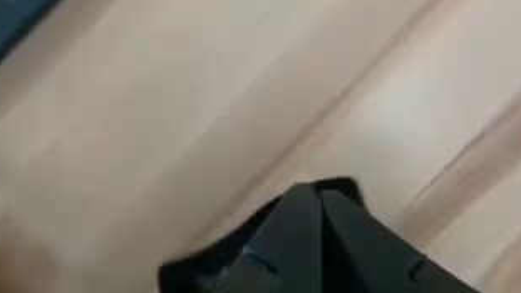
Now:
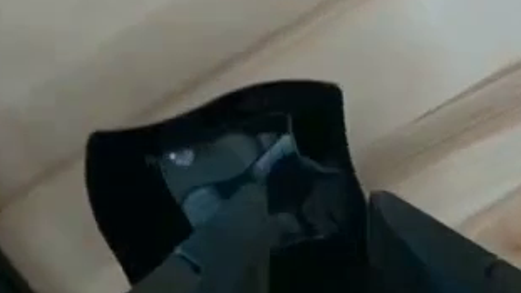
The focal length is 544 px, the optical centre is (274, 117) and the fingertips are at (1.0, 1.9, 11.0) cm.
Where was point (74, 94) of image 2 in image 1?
[130, 239]
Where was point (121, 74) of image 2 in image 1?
[169, 211]
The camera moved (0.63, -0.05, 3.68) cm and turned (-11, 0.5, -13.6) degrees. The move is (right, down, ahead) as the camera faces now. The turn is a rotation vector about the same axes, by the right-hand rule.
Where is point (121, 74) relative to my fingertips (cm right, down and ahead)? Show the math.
Same point in image 1: (169, 211)
Lens distortion: small
With the camera's turn undone = (169, 211) rotated by (11, -0.5, 13.6) degrees = (158, 79)
Disparity in x = 158 - 121 = 37 px
Pixels from centre = 158 - 274 = -116 px
Depth = (focal length * move right - pixels from centre * move ahead) / disparity = (544 * 0.63 - (-116) * 3.68) / 37 = (342.72 - (-426.88)) / 37 = 769.6 / 37 = 20.8 cm
Right of the camera = (x - centre x) * depth / focal length = (121 - 274) * 20.8 / 544 = -5.9 cm
Down from the camera = (y - centre y) * depth / focal length = (74 - 117) * 20.8 / 544 = -1.6 cm
From the fingertips = (right, down, depth) - fingertips = (-5.9, -1.6, 20.8) - (1.0, 1.9, 11.0) = (-6.9, -3.5, 9.8) cm
Between the fingers? no
